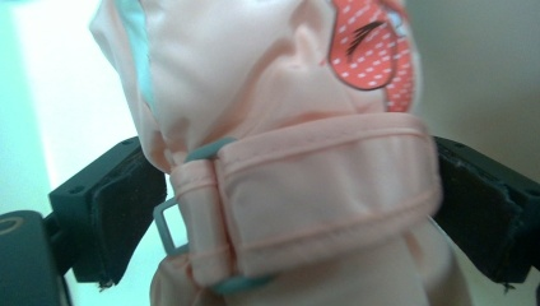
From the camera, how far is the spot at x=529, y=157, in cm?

15.1

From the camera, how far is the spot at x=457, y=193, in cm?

7.8

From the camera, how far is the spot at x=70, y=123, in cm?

17.5

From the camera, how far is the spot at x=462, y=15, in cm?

15.9

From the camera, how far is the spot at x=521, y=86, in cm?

15.4

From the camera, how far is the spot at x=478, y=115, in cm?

15.5

